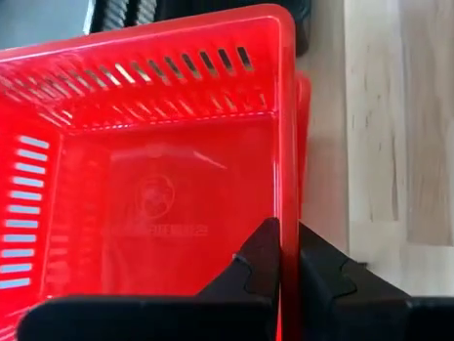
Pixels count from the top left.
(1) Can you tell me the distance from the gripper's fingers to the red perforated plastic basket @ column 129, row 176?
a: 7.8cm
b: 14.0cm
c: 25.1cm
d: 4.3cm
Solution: b
